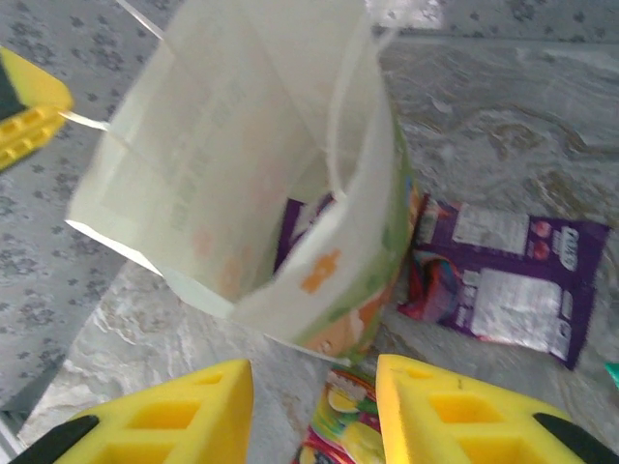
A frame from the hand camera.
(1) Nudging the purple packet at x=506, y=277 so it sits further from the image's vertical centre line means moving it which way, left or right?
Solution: Right.
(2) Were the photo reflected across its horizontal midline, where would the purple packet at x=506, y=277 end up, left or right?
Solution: Right.
